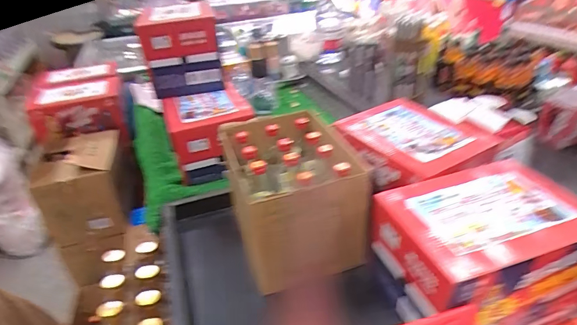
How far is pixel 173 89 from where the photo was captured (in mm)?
1113

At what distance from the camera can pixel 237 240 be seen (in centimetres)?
90.7

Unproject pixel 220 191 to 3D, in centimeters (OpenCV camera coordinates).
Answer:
(-18.1, 7.6, 101.4)

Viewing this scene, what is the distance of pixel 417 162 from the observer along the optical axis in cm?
80.9

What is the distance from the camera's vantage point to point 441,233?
0.629 m

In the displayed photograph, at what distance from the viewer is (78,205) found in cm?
116.1

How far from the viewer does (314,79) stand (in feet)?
5.490

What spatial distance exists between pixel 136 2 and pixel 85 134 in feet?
3.900

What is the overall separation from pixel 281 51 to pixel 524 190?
114.4 centimetres

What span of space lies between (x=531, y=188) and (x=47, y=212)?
49.11 inches

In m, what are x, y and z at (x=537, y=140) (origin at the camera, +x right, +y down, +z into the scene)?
(0.756, -0.068, 1.165)

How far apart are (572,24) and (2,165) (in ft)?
10.141

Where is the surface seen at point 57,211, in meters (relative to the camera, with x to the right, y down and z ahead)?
(-0.694, 0.147, 1.150)

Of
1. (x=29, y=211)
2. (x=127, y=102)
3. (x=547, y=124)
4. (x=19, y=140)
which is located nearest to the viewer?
(x=547, y=124)

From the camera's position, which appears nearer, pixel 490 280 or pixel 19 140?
pixel 490 280

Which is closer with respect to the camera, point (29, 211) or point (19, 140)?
point (29, 211)

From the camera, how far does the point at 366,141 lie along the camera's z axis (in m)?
0.931

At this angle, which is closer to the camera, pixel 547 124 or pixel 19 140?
pixel 547 124

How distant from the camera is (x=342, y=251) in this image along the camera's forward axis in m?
0.796

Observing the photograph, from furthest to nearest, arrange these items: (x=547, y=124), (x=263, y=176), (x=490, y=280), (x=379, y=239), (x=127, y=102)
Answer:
1. (x=127, y=102)
2. (x=547, y=124)
3. (x=263, y=176)
4. (x=379, y=239)
5. (x=490, y=280)

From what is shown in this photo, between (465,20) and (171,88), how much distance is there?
2172mm

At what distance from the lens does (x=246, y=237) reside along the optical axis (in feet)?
2.387

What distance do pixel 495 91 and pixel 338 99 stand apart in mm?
528
